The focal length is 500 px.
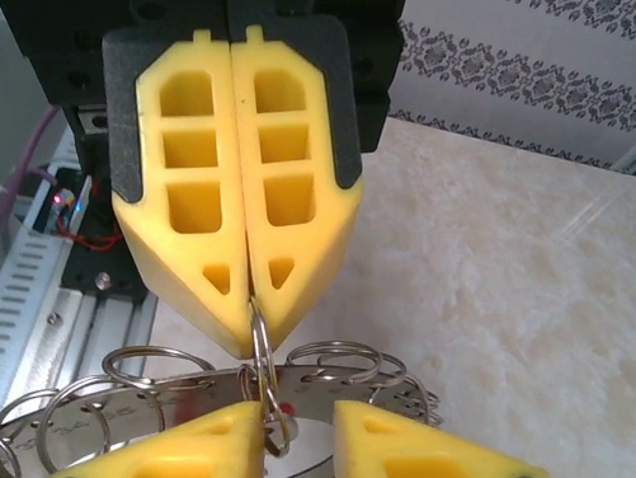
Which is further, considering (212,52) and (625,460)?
(625,460)

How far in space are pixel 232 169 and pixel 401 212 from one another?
504 mm

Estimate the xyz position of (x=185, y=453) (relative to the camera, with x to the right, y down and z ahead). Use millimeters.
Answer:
(-19, 30, 70)

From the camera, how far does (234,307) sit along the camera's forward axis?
9.4cm

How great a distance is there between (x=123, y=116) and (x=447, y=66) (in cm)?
69.5

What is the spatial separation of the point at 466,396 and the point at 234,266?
16.68 inches

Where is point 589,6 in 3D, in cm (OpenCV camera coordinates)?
(35.2, -30.1, 65.5)

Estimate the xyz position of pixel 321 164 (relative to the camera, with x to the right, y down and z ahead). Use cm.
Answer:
(0.1, -1.5, 10.2)

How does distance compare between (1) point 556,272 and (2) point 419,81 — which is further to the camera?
(2) point 419,81

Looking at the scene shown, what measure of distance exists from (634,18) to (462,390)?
1.819ft

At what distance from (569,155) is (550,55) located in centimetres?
21.4

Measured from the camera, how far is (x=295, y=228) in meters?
0.098

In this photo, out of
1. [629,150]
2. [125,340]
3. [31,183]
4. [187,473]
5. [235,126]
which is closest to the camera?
[187,473]

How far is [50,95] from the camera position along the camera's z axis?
13.2cm

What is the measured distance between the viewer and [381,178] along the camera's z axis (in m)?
0.615

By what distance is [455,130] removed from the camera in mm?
812

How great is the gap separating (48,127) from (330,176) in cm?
50.3

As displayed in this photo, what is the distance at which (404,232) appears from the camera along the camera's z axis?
571 mm

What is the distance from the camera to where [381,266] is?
1.735ft

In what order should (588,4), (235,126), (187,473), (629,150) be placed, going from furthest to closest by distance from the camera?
1. (629,150)
2. (588,4)
3. (235,126)
4. (187,473)

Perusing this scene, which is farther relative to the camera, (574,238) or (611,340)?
(574,238)

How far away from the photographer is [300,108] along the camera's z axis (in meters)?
0.109

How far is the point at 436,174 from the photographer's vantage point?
0.653m
